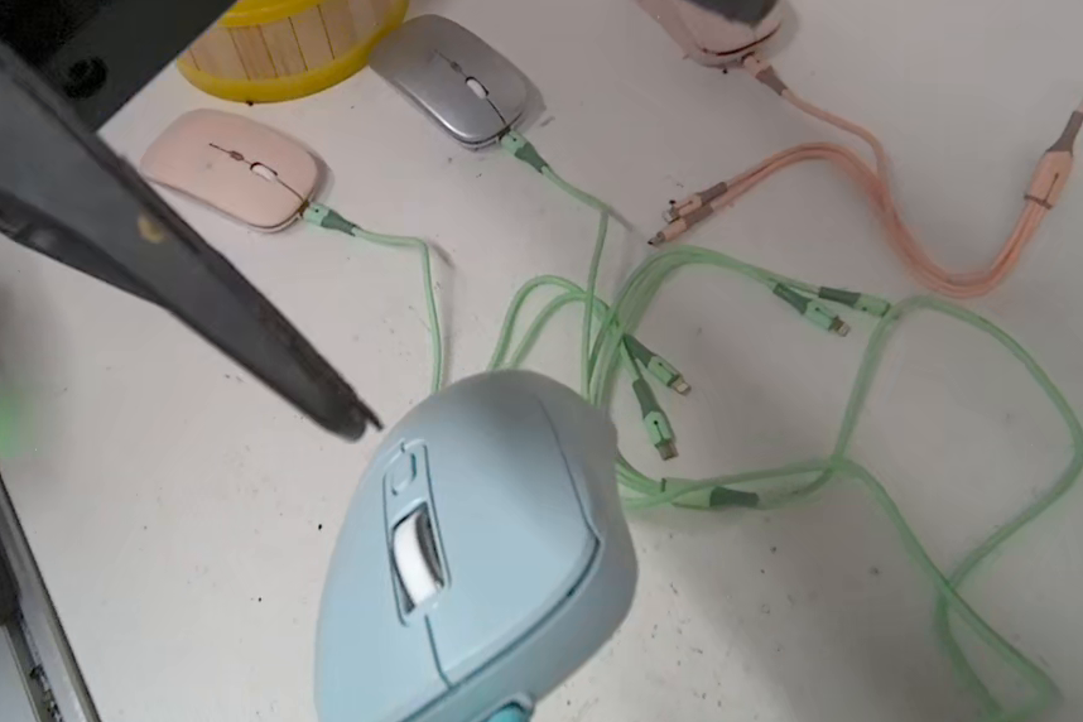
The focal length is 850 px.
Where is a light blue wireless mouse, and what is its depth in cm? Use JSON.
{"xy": [479, 586], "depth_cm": 12.3}
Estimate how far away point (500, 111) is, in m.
0.48
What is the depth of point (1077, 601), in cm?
34.3
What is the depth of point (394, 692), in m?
0.12
